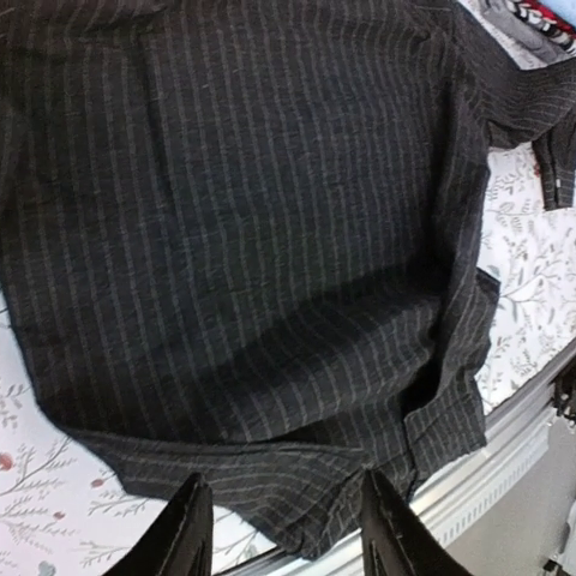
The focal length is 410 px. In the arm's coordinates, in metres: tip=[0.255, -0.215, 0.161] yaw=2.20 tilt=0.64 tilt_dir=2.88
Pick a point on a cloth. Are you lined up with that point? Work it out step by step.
Cloth: at (223, 197)
Spot straight below the gripper: (157, 362)
Gap right in the image: about 0.044 m
Gap up in the image: about 0.096 m
Image right, in the arm's axes = (cos(yaw), sin(yaw)) = (cos(2.20), sin(2.20)) = (-0.589, 0.808)
Image up, in the arm's axes = (-sin(yaw), cos(yaw)) = (-0.808, -0.589)
Move = gap right * image right + gap up * image up = 0.044 * (-0.589, 0.808) + 0.096 * (-0.808, -0.589) = (-0.103, -0.021) m
Target = tip + move = (0.255, -0.215) + (-0.103, -0.021) = (0.152, -0.236) m
Distance to move = sqrt((-0.103)^2 + (-0.021)^2) = 0.105 m
Lined up (within 0.02 m)? 0.105 >= 0.02, so no
